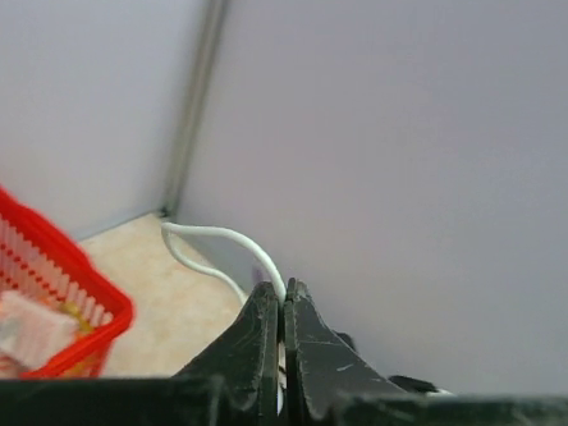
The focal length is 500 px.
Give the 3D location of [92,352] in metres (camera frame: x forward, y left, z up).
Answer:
(0.536, 0.209, -0.152)

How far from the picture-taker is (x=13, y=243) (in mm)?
669

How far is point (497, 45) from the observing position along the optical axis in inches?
26.05

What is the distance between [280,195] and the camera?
0.954 meters

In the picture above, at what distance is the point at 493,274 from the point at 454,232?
8.5cm

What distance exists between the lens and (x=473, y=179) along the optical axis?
0.731 meters

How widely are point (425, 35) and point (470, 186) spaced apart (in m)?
0.225

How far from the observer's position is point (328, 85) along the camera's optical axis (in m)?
0.825

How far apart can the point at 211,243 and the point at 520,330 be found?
62.8 centimetres

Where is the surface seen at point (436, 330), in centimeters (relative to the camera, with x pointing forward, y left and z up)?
(84.5, -26.0, -20.1)

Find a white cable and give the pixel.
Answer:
[229, 233]

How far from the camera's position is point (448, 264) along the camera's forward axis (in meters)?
0.794

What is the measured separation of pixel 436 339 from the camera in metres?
0.850

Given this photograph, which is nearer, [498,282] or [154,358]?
[498,282]

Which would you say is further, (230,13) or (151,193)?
(151,193)

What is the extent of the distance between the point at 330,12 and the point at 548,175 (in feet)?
1.315

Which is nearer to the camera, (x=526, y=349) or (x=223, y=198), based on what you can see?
(x=526, y=349)

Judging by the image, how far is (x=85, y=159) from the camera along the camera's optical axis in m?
0.876
